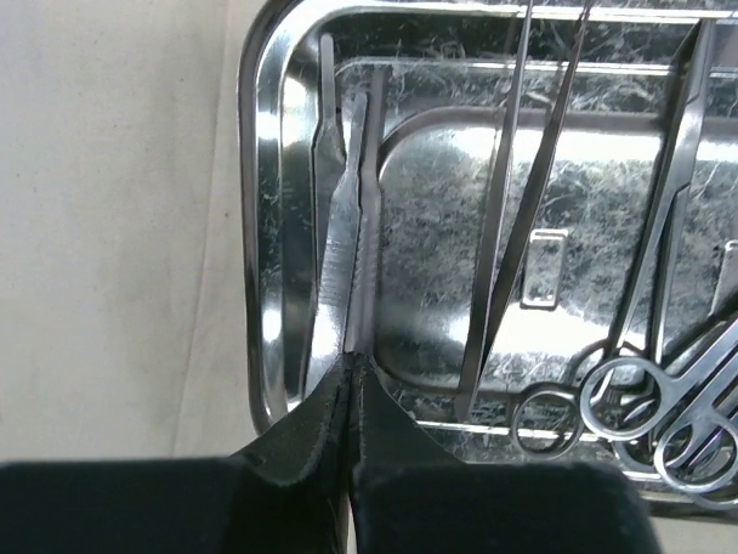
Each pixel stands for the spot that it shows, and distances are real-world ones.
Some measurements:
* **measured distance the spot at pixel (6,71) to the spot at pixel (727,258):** 23.1 centimetres
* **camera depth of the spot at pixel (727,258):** 14.1 centimetres
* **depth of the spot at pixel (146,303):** 16.7 centimetres
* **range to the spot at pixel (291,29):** 13.5 centimetres
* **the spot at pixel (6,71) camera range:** 15.0 centimetres
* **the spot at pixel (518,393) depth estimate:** 16.0 centimetres
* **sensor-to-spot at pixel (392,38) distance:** 13.3 centimetres
